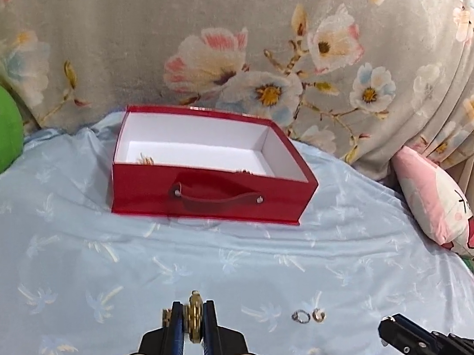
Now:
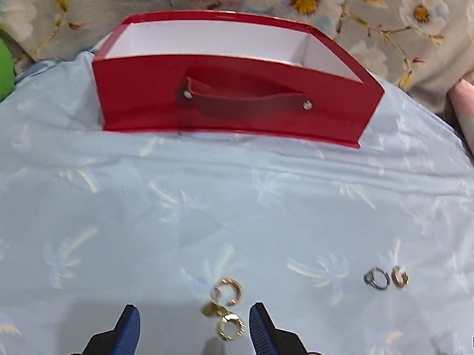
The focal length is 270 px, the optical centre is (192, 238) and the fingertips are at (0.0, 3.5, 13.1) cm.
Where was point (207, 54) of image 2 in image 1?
[192, 164]
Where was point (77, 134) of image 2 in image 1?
[95, 214]
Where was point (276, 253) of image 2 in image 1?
[234, 302]
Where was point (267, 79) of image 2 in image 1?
[232, 182]
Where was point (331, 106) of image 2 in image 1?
[278, 196]
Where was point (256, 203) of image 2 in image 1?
[221, 272]
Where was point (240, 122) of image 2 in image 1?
[211, 212]
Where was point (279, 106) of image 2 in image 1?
[240, 202]
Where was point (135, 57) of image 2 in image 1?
[143, 164]
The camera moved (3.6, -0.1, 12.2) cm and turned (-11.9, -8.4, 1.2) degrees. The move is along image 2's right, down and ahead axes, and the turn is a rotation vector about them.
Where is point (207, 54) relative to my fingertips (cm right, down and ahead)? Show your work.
Match in image 1: (192, 164)
Lens distortion: too large to triangulate
Depth by eye ~ 20.8 cm
Right of the camera ~ 1.4 cm
Down from the camera ~ -17.1 cm
From the fingertips = (right, down, depth) - fingertips = (1.4, -17.1, 20.8) - (0.0, 3.5, 13.1) = (1.4, -20.6, 7.7) cm
If I closed now, would that point be between the fingertips? no
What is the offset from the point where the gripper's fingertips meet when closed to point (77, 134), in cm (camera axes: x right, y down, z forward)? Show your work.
Match in image 1: (95, 214)
Lens distortion: too large to triangulate
Depth by eye ~ 26.2 cm
Right of the camera ~ -12.7 cm
Down from the camera ~ -11.6 cm
From the fingertips = (right, down, depth) - fingertips = (-12.7, -11.6, 26.2) - (0.0, 3.5, 13.1) = (-12.7, -15.1, 13.1) cm
If I closed now, would that point be between the fingertips? no
